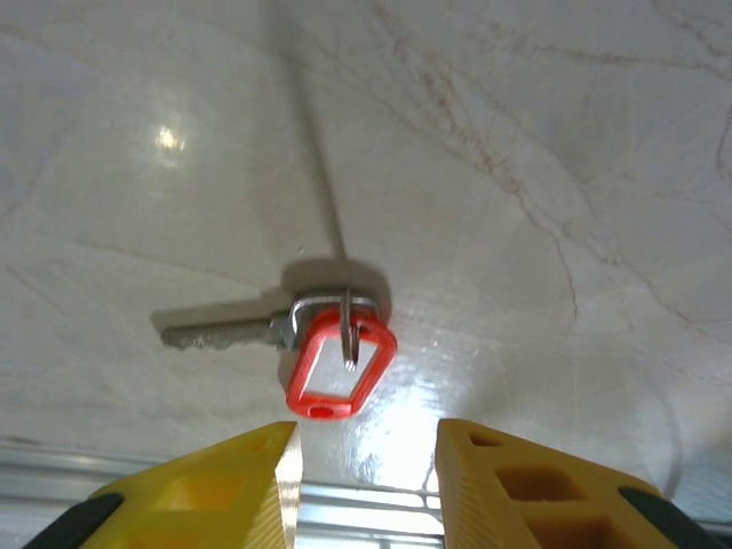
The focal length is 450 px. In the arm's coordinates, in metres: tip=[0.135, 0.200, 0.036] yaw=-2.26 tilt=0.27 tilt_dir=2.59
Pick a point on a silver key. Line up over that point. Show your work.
Silver key: at (280, 331)
Spot straight below the gripper: (363, 360)
Offset right in the image ≈ -0.019 m
Offset up in the image ≈ 0.006 m
Image right, in the arm's axes = (cos(yaw), sin(yaw)) = (cos(-2.26), sin(-2.26)) = (-0.636, -0.772)
Image up, in the arm's axes = (-sin(yaw), cos(yaw)) = (0.772, -0.636)
Move = offset right × image right + offset up × image up = -0.019 × (-0.636, -0.772) + 0.006 × (0.772, -0.636) = (0.017, 0.011) m
Target = tip + move = (0.135, 0.200) + (0.017, 0.011) = (0.152, 0.211) m
Distance to move = √(0.017² + 0.011²) = 0.02025 m
Lined up to begin with (within 0.02 m)? 0.02025 ≥ 0.02, so no
